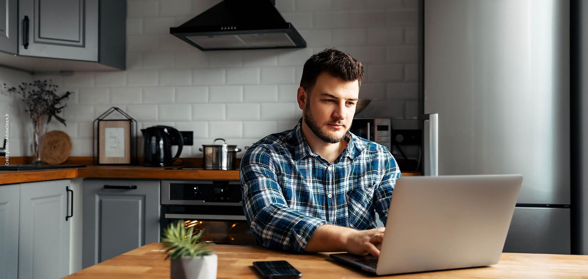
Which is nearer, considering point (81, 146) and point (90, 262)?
point (90, 262)

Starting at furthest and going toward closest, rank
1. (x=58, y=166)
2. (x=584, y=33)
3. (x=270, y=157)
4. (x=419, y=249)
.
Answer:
(x=58, y=166)
(x=584, y=33)
(x=270, y=157)
(x=419, y=249)

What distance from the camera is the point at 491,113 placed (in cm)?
233

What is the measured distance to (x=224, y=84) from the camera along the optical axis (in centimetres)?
322

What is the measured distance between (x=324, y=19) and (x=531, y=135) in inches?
58.4

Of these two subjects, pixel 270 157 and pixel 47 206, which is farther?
pixel 47 206

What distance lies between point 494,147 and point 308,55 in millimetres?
1342

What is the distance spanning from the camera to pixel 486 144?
2.33 m

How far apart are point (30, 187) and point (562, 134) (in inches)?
105

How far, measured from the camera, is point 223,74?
322 cm

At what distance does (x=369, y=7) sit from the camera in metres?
3.07

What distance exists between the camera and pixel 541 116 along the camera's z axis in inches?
90.5

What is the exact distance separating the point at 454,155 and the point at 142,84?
216 cm

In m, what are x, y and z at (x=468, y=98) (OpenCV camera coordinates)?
(0.89, -0.21, 2.37)

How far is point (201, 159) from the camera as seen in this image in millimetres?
3209

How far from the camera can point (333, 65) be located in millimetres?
1487

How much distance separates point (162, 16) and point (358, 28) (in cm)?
138

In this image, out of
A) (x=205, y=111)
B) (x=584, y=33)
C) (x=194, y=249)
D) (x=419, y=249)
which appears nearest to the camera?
(x=194, y=249)

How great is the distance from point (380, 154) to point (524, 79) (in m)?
1.14

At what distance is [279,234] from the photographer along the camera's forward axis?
46.1 inches

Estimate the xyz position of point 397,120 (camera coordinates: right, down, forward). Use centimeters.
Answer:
(67, -12, 302)

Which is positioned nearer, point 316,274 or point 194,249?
point 194,249

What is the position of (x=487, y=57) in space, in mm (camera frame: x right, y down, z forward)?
(969, -410, 2344)
